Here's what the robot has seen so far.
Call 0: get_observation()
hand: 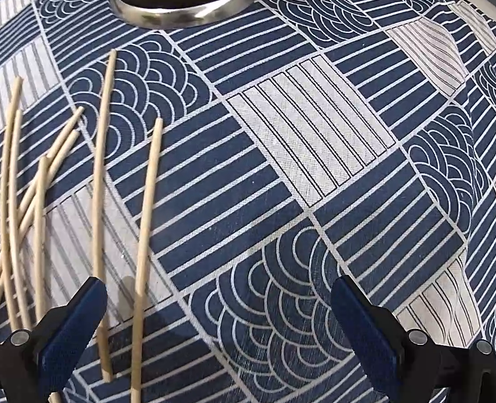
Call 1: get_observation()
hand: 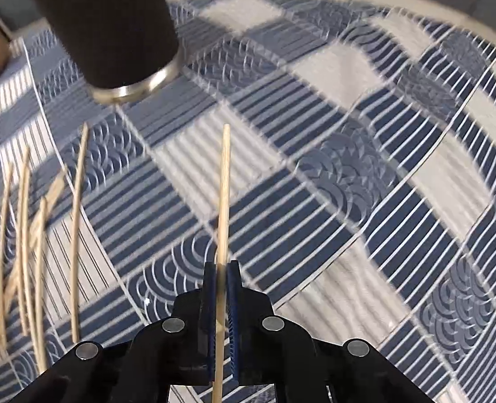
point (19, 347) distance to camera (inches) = 6.0
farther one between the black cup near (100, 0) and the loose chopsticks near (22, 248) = loose chopsticks
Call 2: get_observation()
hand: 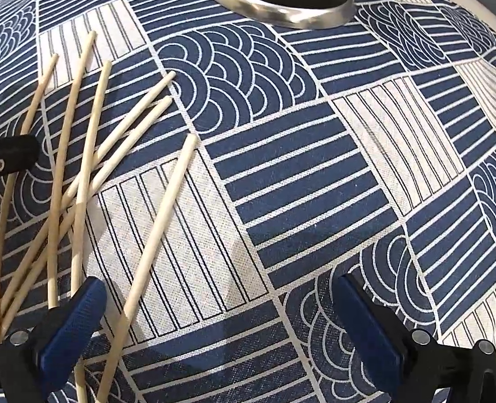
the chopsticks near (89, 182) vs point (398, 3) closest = chopsticks near (89, 182)
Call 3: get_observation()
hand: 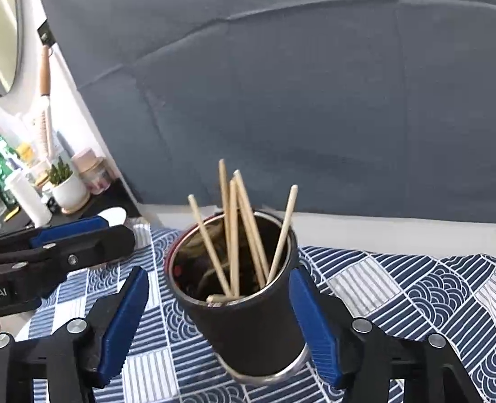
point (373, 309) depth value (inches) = 11.8
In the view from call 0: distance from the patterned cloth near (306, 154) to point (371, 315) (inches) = 3.4
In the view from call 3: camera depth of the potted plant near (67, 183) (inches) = 20.3
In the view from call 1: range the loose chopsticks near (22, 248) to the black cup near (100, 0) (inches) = 8.5
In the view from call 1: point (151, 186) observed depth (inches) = 8.0
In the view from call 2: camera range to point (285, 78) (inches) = 5.6
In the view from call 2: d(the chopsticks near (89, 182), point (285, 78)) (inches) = 4.6
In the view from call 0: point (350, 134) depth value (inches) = 5.8
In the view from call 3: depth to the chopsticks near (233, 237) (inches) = 9.6
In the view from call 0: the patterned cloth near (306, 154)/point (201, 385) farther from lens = patterned cloth near (306, 154)
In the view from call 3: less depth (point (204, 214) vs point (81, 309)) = point (81, 309)
